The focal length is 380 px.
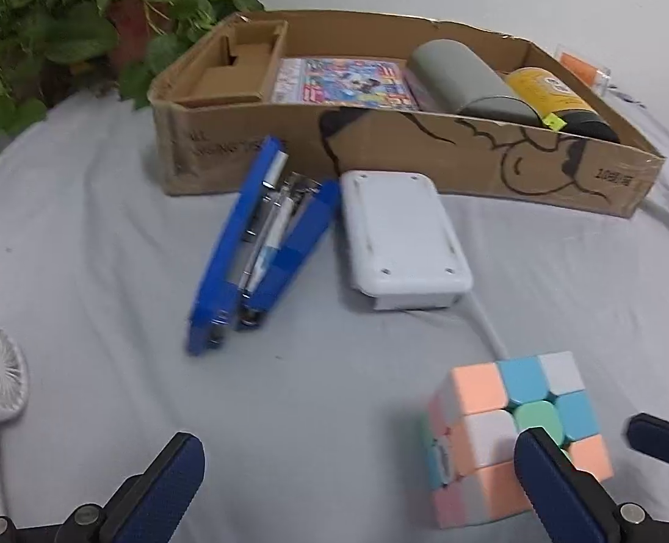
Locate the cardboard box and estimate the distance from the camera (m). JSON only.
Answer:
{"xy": [478, 157], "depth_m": 0.249}

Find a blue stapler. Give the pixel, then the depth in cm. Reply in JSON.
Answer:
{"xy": [259, 248], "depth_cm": 19.6}

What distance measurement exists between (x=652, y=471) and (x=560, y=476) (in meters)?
0.16

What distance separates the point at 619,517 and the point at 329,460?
127mm

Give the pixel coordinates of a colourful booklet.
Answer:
(345,81)

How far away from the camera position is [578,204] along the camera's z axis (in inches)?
10.98

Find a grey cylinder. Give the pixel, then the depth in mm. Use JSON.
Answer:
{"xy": [460, 78], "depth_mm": 297}

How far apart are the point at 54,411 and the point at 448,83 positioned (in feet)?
1.27

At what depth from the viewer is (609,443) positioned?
0.506ft

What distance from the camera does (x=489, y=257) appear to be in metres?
0.24

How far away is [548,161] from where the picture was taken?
248mm

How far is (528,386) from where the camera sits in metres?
0.12

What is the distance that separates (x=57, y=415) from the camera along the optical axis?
0.16 metres

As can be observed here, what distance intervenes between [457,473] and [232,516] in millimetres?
99

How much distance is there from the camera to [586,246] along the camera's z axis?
0.848ft

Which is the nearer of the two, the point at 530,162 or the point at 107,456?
the point at 107,456

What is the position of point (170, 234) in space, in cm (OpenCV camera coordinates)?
(-11.4, -2.8, 24.4)

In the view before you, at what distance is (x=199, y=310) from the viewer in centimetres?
17.1

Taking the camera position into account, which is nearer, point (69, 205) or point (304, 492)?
point (304, 492)

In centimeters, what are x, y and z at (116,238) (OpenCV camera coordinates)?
(-15.9, -2.9, 24.2)

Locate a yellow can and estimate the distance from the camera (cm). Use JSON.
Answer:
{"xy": [551, 89], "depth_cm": 29.0}

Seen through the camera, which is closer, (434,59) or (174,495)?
(174,495)

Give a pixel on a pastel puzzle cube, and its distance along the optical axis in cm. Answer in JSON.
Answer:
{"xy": [509, 438], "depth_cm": 10.9}
